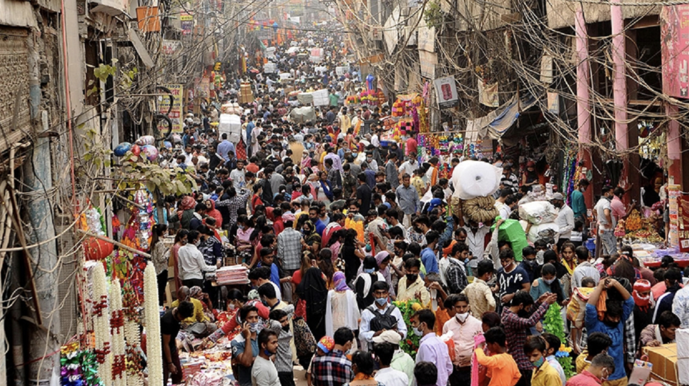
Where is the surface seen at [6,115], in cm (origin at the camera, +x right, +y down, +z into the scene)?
(-221, -51, 655)

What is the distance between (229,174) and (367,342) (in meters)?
11.4

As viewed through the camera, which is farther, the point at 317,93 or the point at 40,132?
the point at 317,93

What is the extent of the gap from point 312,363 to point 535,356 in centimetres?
176

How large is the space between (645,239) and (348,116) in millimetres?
16922

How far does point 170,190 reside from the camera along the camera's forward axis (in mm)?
8359

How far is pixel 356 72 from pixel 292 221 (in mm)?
44662

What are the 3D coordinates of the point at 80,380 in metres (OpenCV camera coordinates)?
(-1.89, 1.34, 7.16)

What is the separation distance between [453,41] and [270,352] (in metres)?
20.1

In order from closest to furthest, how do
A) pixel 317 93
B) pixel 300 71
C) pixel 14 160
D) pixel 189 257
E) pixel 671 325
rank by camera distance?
pixel 14 160 → pixel 671 325 → pixel 189 257 → pixel 317 93 → pixel 300 71

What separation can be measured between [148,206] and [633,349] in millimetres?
7901

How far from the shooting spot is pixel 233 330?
10.5 metres

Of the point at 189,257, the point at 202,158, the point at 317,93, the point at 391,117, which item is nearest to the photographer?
the point at 189,257

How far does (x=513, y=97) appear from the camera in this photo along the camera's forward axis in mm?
21234

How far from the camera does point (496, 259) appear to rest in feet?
40.2

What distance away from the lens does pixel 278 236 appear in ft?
40.3

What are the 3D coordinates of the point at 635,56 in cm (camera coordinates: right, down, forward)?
(452, -212, 1553)

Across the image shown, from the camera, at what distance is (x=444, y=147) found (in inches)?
870

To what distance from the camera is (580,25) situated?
1641 centimetres

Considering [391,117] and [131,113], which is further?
[391,117]

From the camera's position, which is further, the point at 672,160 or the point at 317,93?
the point at 317,93

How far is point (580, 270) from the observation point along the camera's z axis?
9.99m

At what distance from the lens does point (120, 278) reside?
9.84m
